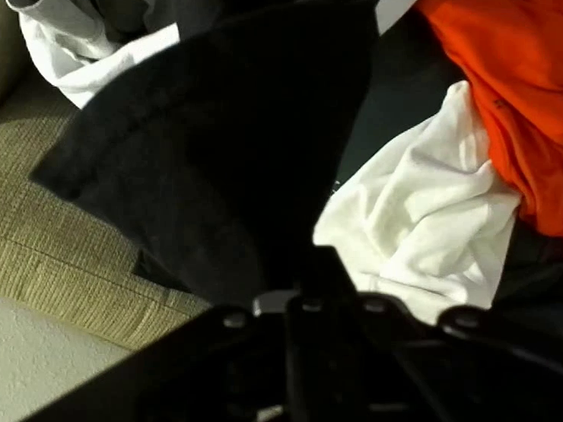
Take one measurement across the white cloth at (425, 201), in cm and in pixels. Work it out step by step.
Physical span ≈ 16.7 cm
Endpoints: (379, 151), (499, 280)
Apparent span = sqrt((499 - 379)^2 + (280 - 151)^2) = 176 px
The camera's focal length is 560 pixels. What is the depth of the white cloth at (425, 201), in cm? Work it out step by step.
Depth = focal length * physical span / apparent span = 560 * 16.7 / 176 = 53.1 cm
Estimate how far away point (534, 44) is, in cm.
48.5
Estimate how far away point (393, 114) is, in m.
0.518
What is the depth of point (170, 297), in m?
0.653
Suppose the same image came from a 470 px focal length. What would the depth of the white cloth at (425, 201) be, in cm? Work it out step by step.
Depth = focal length * physical span / apparent span = 470 * 16.7 / 176 = 44.6 cm
